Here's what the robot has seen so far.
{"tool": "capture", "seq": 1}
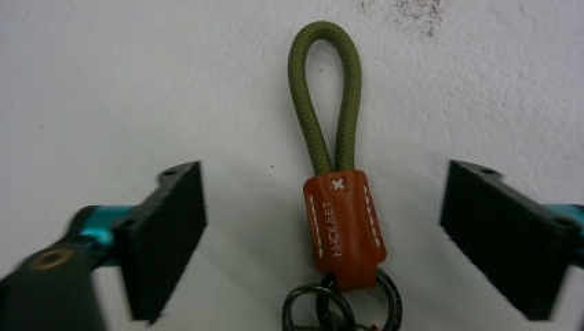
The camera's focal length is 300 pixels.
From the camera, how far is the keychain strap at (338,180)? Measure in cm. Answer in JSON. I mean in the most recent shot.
{"value_cm": 10.5}
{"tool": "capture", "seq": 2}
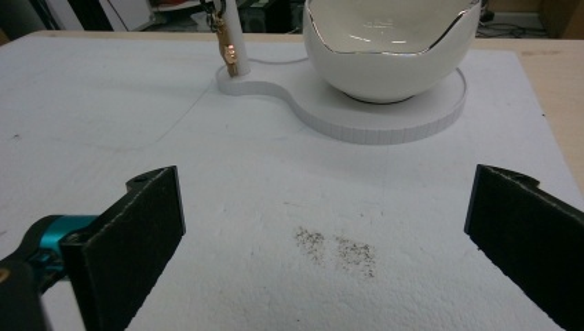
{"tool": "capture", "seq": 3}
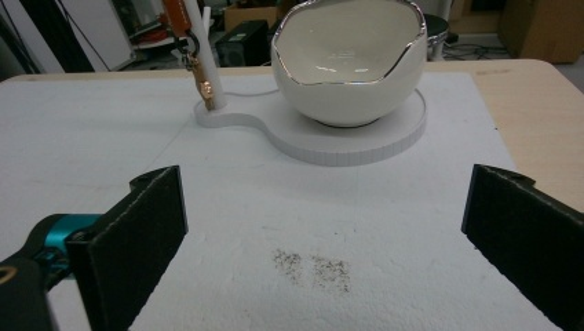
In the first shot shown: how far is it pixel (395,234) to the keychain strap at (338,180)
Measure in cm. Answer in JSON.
{"value_cm": 3.0}
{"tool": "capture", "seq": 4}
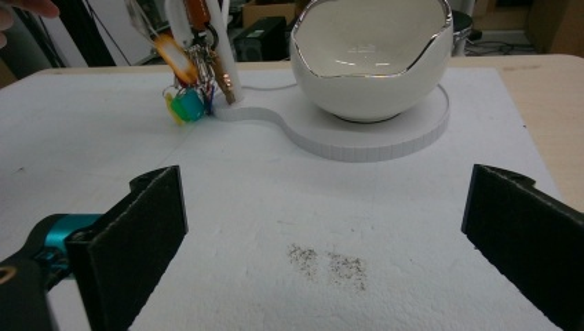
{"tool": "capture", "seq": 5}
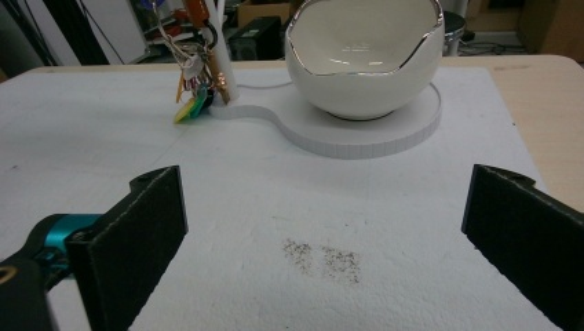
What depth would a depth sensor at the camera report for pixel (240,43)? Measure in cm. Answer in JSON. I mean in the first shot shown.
{"value_cm": 14.3}
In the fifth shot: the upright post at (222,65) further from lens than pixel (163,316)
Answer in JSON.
{"value": true}
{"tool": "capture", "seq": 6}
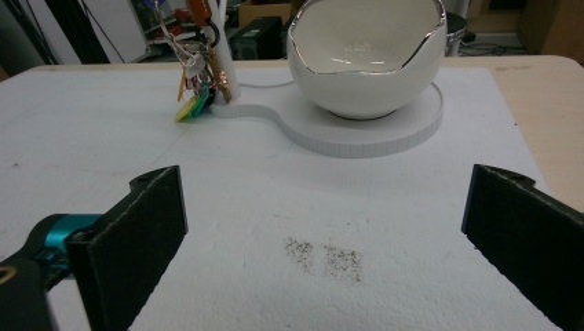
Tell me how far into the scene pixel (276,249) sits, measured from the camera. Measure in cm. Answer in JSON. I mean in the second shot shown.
{"value_cm": 18.6}
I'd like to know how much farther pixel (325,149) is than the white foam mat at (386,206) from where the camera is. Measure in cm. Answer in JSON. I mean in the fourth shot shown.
{"value_cm": 4.7}
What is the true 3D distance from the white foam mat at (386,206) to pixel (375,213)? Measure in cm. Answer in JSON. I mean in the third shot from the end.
{"value_cm": 1.0}
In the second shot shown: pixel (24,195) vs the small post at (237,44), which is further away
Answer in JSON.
{"value": "small post at (237,44)"}
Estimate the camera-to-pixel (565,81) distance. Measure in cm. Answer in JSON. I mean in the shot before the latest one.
{"value_cm": 33.4}
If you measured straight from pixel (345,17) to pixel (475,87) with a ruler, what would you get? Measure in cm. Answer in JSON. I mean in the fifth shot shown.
{"value_cm": 16.4}
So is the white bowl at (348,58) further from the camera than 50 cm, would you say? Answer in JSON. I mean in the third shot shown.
{"value": false}
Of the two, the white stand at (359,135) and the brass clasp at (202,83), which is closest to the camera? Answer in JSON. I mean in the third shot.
{"value": "white stand"}
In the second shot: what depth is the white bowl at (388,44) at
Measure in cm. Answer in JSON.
{"value_cm": 28.8}
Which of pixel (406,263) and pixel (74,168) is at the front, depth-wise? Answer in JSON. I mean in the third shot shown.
{"value": "pixel (406,263)"}
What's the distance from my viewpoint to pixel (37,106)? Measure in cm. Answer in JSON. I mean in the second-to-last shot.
{"value_cm": 44.3}
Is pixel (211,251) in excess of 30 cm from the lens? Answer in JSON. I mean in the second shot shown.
{"value": false}
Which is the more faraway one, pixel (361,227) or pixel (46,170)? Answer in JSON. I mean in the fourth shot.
{"value": "pixel (46,170)"}
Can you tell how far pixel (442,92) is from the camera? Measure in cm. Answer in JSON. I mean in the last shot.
{"value_cm": 32.4}
